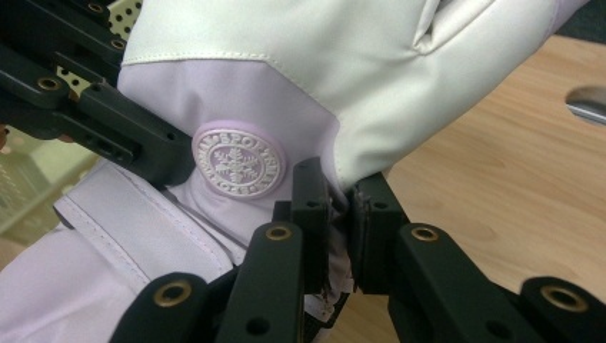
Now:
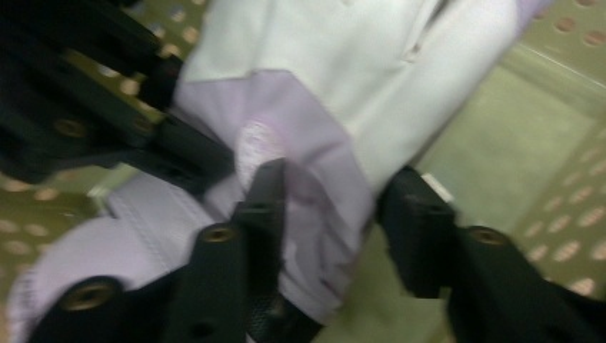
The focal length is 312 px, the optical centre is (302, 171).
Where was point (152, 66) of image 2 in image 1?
moved
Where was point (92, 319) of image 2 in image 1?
on the gripper
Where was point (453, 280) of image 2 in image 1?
on the gripper
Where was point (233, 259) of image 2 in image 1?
on the gripper
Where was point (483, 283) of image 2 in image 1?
on the gripper
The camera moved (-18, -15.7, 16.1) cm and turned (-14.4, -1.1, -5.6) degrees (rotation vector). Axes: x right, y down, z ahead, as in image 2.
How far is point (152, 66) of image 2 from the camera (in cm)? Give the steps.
Match in image 1: it moved, so can't triangulate
Depth by eye: about 13.2 cm
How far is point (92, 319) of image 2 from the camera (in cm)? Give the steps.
Match in image 1: it moves with the camera, so can't triangulate
Depth by eye: about 5.1 cm
